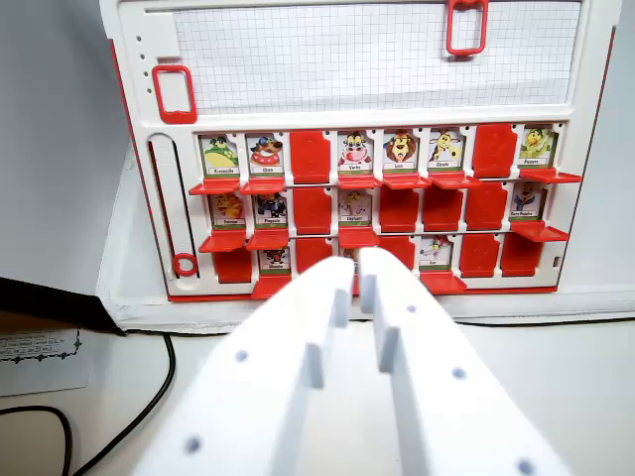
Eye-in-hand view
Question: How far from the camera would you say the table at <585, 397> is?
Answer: Approx. 25.9 cm.

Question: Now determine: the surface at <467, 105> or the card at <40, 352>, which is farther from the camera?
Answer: The card at <40, 352>.

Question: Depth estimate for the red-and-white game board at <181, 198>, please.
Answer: Approx. 25.0 cm.

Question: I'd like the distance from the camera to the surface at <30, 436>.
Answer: Approx. 24.9 cm.

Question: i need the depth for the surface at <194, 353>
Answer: Approx. 28.3 cm.

